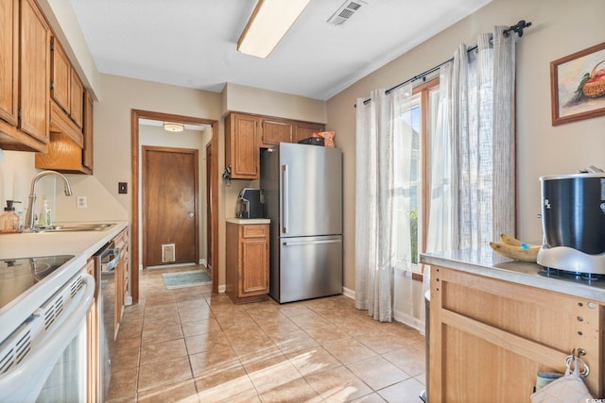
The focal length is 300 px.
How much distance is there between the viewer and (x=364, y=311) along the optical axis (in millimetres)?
3012

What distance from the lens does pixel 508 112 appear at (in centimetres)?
183

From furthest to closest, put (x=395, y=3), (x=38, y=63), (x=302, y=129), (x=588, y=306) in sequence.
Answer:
(x=302, y=129)
(x=395, y=3)
(x=38, y=63)
(x=588, y=306)

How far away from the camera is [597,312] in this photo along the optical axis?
0.79 m

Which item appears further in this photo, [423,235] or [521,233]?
[423,235]

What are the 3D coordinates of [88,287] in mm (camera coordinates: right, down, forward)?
(-804, 323, 1127)

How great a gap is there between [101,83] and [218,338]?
9.28 feet

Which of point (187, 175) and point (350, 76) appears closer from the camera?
point (350, 76)

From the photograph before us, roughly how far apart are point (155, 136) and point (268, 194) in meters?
2.88

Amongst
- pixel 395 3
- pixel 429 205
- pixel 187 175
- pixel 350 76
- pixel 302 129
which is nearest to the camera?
pixel 395 3

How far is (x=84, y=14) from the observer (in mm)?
2164

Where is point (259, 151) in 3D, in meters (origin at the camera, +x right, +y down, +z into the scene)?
(-0.52, -0.61, 3.64)

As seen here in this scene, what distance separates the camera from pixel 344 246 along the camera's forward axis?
3.58m

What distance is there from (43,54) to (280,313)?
2656 mm

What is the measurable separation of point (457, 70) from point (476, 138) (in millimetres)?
530

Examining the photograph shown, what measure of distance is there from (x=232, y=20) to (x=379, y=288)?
2.55m

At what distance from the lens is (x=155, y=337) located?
2455 mm

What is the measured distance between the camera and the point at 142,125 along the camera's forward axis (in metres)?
5.05

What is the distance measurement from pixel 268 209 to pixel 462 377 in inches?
104

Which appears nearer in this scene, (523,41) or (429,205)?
(523,41)

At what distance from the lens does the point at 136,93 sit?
3.28m

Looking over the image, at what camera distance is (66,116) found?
2.19m

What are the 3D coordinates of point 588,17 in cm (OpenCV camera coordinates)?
(148, -95, 155)
